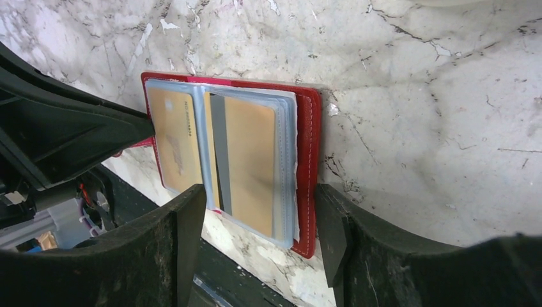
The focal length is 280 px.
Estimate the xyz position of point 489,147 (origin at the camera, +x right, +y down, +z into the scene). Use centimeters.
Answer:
(8.0, -0.3, 10.2)

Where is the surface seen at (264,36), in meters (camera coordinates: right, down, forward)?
(-0.005, -0.062, 0.143)

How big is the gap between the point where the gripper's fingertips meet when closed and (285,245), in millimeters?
45

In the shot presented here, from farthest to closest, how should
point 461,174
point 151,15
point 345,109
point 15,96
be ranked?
1. point 151,15
2. point 15,96
3. point 345,109
4. point 461,174

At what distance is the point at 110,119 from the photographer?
7.96 inches

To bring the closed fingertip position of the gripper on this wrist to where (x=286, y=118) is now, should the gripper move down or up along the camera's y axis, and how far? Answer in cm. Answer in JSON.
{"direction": "up", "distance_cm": 3.7}

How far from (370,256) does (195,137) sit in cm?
15.0

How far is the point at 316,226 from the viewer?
16.0 cm

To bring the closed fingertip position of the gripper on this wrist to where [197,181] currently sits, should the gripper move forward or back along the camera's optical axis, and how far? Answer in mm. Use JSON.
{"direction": "forward", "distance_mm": 58}

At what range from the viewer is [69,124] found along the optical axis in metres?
0.19

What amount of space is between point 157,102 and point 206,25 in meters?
0.07

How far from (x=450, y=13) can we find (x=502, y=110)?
38 mm

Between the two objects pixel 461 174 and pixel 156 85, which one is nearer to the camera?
pixel 461 174

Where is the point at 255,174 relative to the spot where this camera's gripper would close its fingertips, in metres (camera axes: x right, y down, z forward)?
(-0.003, -0.007, 0.017)

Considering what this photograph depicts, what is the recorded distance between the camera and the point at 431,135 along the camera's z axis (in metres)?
0.11

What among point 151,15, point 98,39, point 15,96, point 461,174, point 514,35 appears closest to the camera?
point 514,35

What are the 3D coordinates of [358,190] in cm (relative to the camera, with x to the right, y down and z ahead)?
(4.3, 1.8, 14.1)

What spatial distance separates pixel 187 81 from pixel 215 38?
3.8 centimetres

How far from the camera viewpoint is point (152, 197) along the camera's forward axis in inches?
11.38

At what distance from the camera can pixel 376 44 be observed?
11.3cm

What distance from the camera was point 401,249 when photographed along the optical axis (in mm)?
62

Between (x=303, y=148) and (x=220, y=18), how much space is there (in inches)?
3.46

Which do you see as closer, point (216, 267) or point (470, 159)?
point (470, 159)

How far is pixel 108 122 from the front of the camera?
0.20 meters

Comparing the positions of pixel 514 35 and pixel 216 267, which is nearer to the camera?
pixel 514 35

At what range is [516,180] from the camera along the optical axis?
0.10 m

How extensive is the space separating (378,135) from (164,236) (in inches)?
3.82
